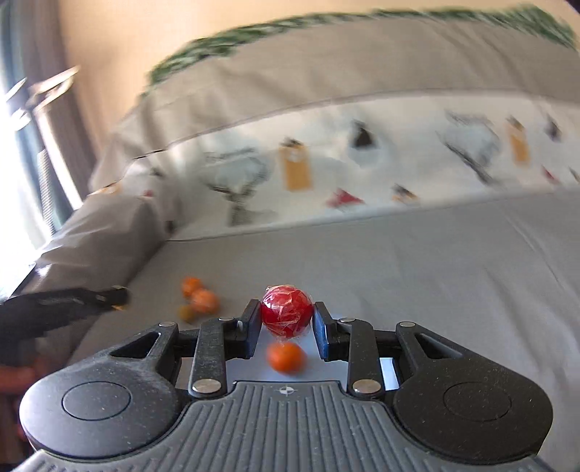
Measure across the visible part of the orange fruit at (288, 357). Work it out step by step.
Real size ≈ 4.3 cm
Edge pixels: (266, 357), (306, 357)
Size in pixels = 306 − 266 = 40 px
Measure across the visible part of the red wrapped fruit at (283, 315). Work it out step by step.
Real size ≈ 2.8 cm
Edge pixels: (273, 335), (297, 288)
Size in pixels = √((297 − 273)² + (335 − 288)²) = 53 px
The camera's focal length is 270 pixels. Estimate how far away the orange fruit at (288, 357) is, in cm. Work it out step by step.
Depth = focal length × real size / size in pixels = 270 × 4.3 / 40 = 29.0 cm
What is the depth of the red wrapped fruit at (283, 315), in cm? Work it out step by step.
Depth = focal length × real size / size in pixels = 270 × 2.8 / 53 = 14.3 cm
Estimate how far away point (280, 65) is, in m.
0.547
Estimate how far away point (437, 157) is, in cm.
54.9
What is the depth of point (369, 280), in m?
0.376
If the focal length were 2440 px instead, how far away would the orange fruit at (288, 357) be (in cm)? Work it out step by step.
Depth = focal length × real size / size in pixels = 2440 × 4.3 / 40 = 262.3 cm
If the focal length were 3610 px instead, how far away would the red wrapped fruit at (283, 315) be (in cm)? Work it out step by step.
Depth = focal length × real size / size in pixels = 3610 × 2.8 / 53 = 190.7 cm
